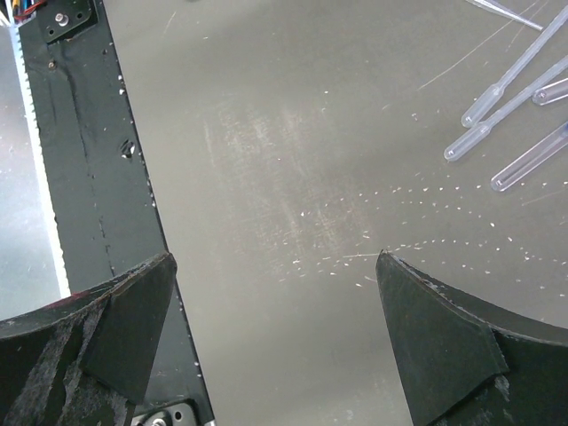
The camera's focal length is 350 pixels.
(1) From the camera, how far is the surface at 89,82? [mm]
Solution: Roughly 379mm
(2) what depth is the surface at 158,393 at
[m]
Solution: Roughly 0.314m
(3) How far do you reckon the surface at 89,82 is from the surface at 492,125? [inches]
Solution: Roughly 15.8in
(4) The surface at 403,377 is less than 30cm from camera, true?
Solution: Yes
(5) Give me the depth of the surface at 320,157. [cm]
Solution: Roughly 30.5cm
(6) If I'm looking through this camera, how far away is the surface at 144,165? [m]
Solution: Roughly 0.351m
